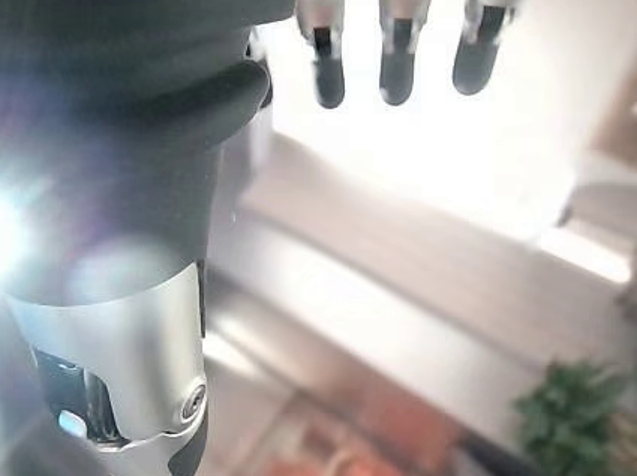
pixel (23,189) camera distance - 7cm
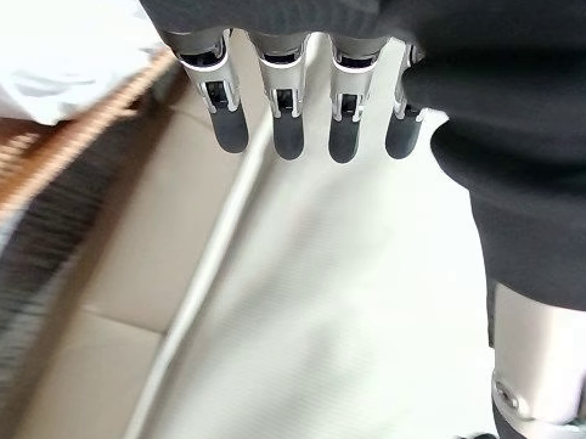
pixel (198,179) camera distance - 38cm
